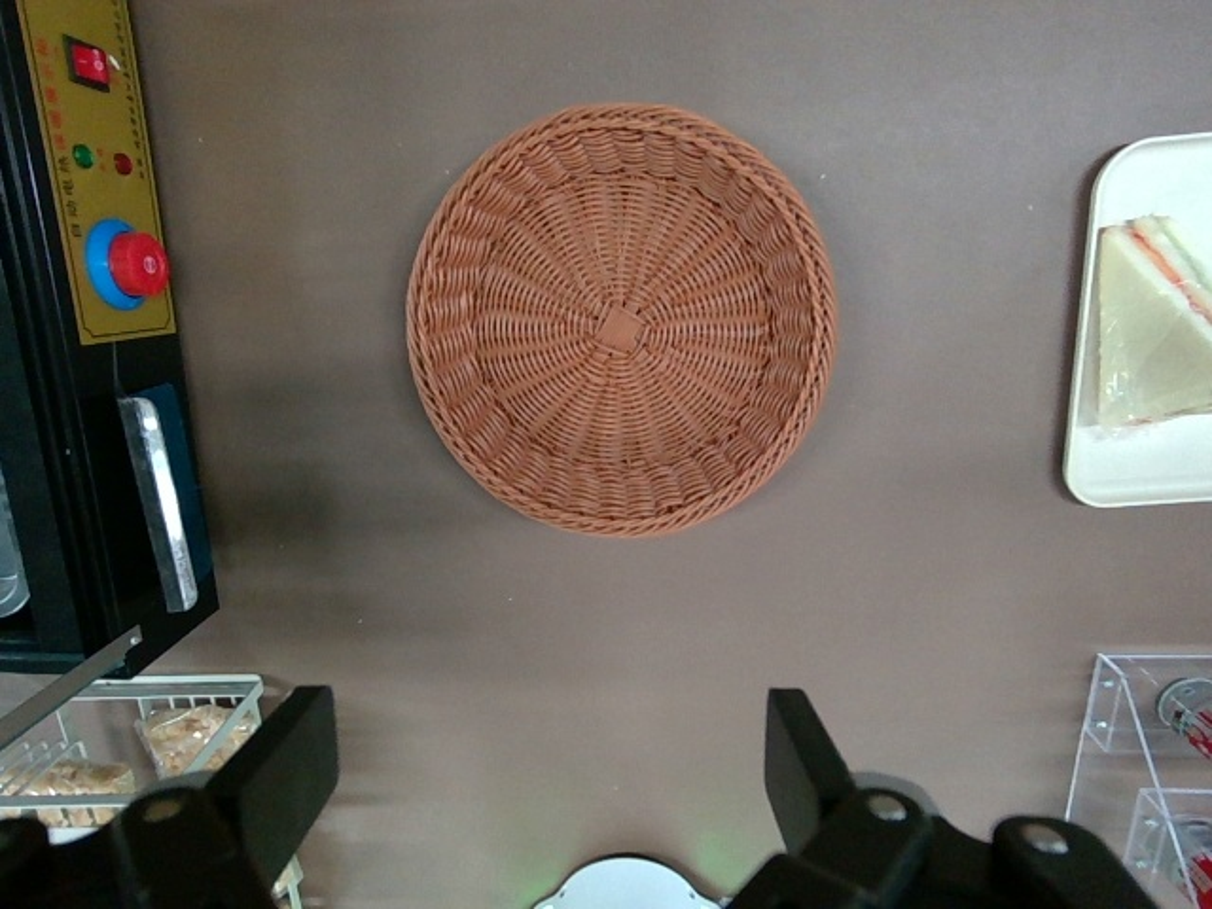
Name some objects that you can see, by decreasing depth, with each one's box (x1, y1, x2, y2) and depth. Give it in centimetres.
white wire basket: [0, 674, 303, 909]; 68.4 cm
packaged bread: [136, 704, 256, 778]; 64.6 cm
clear acrylic rack: [1066, 655, 1212, 909]; 64.5 cm
packaged bread: [0, 759, 136, 828]; 64.1 cm
white rectangular tray: [1064, 133, 1212, 508]; 55.6 cm
round wicker basket: [407, 104, 837, 536]; 53.8 cm
wrapped sandwich: [1096, 216, 1212, 428]; 51.7 cm
black toaster oven: [0, 0, 218, 674]; 47.9 cm

